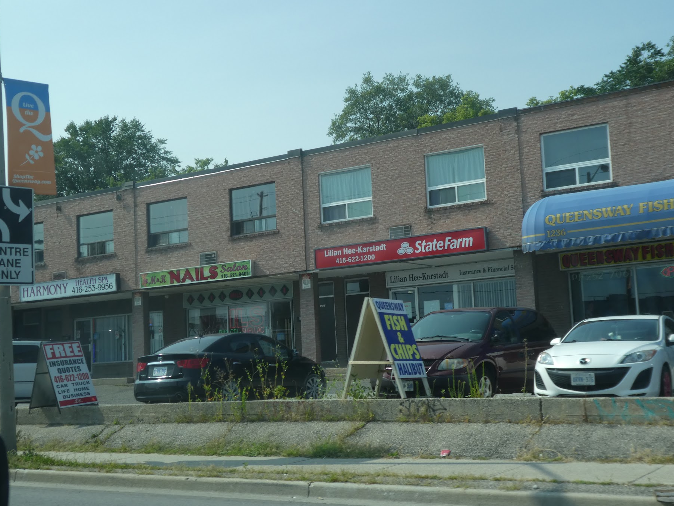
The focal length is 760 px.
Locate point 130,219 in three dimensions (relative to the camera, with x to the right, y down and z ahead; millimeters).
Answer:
(-7857, -1254, 29028)

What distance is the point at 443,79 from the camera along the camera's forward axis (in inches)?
2511

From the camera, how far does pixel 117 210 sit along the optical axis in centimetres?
2945

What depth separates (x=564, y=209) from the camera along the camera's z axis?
19.4 meters

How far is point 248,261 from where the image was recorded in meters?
25.7

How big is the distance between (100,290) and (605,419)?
23.3 metres

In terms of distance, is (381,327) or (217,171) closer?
(381,327)

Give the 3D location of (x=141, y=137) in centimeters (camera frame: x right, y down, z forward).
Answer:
(-1814, -1068, 7075)

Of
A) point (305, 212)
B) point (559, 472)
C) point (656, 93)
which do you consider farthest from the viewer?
point (305, 212)

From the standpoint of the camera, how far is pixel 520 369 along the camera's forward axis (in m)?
13.3

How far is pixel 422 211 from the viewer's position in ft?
75.7

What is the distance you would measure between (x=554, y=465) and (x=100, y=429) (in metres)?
7.80

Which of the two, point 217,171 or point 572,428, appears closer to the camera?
point 572,428

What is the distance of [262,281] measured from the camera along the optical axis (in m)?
27.6

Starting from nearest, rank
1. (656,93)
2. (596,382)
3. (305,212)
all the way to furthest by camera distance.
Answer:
(596,382), (656,93), (305,212)

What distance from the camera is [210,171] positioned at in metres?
27.6

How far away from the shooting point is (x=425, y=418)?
10.7 metres

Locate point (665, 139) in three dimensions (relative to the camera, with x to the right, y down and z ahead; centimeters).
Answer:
(852, -295, 1980)

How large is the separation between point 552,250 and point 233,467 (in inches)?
511

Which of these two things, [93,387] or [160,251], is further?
[160,251]

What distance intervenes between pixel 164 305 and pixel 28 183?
61.3ft

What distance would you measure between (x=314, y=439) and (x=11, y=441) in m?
4.56

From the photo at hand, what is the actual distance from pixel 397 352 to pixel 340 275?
48.8 feet
